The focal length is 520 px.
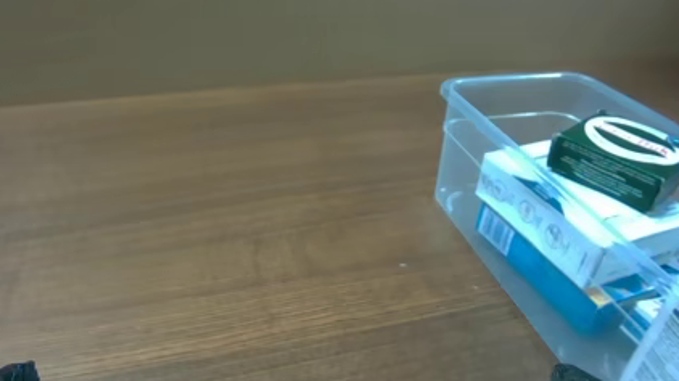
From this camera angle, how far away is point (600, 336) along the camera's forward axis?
32.4cm

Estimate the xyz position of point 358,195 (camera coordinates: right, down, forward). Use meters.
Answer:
(0.015, 0.004, 0.442)

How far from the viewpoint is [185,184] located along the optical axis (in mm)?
437

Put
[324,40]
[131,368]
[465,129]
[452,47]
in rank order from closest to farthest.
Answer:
[131,368] → [465,129] → [324,40] → [452,47]

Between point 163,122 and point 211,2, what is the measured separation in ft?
0.452

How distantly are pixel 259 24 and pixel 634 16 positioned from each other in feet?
1.673

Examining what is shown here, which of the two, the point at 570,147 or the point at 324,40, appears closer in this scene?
the point at 570,147

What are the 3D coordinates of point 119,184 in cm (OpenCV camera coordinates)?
(-18.6, -0.5, 42.9)

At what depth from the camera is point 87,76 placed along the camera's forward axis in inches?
21.46

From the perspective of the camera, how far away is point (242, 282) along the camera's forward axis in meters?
0.347

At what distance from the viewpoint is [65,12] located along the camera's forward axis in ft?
1.649

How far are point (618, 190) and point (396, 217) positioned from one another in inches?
6.14

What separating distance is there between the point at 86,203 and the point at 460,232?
29.7cm

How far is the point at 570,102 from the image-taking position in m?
0.433

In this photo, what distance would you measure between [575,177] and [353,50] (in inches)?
13.97

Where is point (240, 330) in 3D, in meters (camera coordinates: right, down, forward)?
(-0.061, 0.085, 0.313)

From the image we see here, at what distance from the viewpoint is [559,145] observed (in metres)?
0.342

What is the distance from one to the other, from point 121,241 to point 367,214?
7.45 inches

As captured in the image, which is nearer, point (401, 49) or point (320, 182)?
point (320, 182)

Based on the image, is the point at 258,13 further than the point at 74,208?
Yes

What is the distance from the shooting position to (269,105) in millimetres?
573

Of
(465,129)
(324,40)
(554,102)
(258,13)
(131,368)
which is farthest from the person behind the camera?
(324,40)

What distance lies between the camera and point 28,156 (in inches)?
17.90
